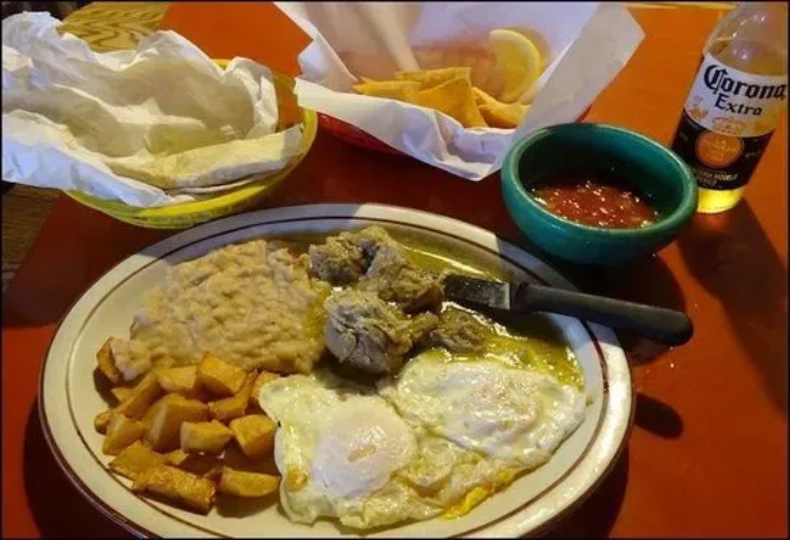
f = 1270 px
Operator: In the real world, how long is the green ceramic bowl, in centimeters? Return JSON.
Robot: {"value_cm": 11.9}
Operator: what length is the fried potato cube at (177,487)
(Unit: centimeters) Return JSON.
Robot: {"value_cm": 4.0}
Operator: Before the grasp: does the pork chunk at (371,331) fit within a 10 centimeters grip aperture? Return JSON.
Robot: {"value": true}
